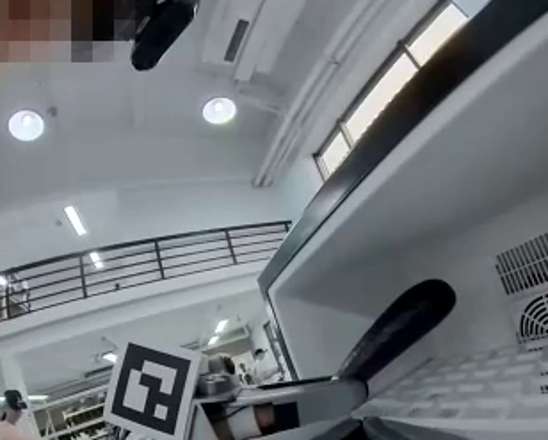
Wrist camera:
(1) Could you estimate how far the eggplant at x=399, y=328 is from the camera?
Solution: Roughly 0.18 m.
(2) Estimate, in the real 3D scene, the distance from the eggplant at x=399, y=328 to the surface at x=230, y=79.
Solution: Roughly 4.91 m.
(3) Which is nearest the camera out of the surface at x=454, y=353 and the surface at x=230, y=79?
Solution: The surface at x=454, y=353.
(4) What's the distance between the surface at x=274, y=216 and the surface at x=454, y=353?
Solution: Roughly 5.21 m.
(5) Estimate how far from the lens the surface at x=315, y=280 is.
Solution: Roughly 0.27 m.
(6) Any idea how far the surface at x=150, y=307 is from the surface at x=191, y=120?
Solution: Roughly 3.12 m.
